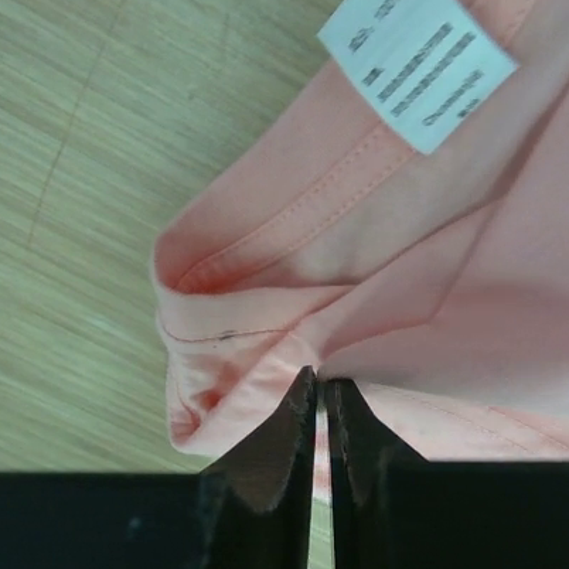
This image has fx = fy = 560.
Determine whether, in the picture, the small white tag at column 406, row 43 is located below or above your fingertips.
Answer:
In the picture, the small white tag at column 406, row 43 is above the fingertips.
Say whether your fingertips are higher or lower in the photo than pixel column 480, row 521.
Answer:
In the photo, the fingertips appear higher than pixel column 480, row 521.
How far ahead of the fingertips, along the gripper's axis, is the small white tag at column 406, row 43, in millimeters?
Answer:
Estimated 29 mm.
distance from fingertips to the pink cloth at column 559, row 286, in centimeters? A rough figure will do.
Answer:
Approximately 7 cm.
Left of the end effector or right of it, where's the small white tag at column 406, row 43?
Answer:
Going by the photo, right.
